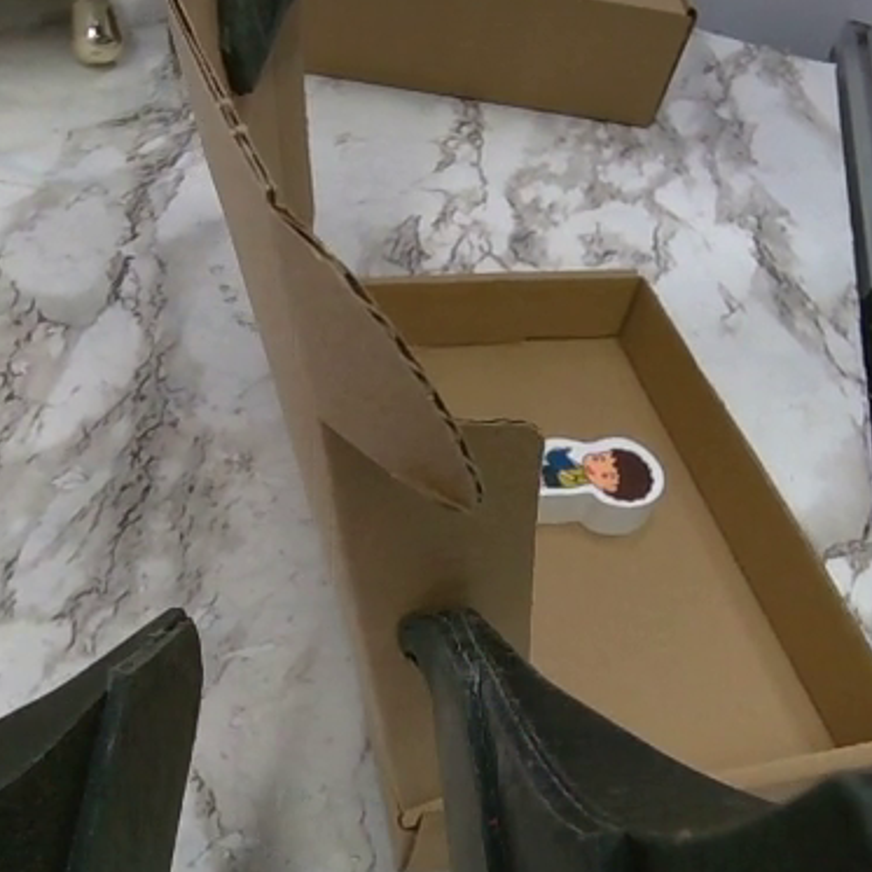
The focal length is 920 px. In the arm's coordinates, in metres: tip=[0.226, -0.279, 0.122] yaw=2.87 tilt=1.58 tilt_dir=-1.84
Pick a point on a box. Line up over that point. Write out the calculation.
Box: pixel (702, 630)
Where the gripper would land: (276, 868)
Error right in the image ≈ 0.126 m
Error up in the image ≈ 0.073 m
Image right, in the arm's axes = (cos(yaw), sin(yaw)) = (cos(2.87), sin(2.87)) = (-0.963, 0.268)
Image up, in the arm's axes = (-sin(yaw), cos(yaw)) = (-0.268, -0.963)
Move = error right × image right + error up × image up = 0.126 × (-0.963, 0.268) + 0.073 × (-0.268, -0.963) = (-0.141, -0.037) m
Goal = tip + move = (0.226, -0.279) + (-0.141, -0.037) = (0.085, -0.316) m
Distance to move = √((-0.141)² + (-0.037)²) = 0.146 m
Lined up before the move (within 0.02 m)? 0.146 ≥ 0.02, so no
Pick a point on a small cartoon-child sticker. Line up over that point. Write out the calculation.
Small cartoon-child sticker: pixel (601, 485)
Where the gripper would land: (276, 868)
Error right in the image ≈ 0.097 m
Error up in the image ≈ 0.116 m
Image right, in the arm's axes = (cos(yaw), sin(yaw)) = (cos(2.87), sin(2.87)) = (-0.963, 0.268)
Image up, in the arm's axes = (-sin(yaw), cos(yaw)) = (-0.268, -0.963)
Move = error right × image right + error up × image up = 0.097 × (-0.963, 0.268) + 0.116 × (-0.268, -0.963) = (-0.124, -0.086) m
Goal = tip + move = (0.226, -0.279) + (-0.124, -0.086) = (0.102, -0.365) m
Distance to move = √((-0.124)² + (-0.086)²) = 0.151 m
Lined up before the move (within 0.02 m)? 0.151 ≥ 0.02, so no
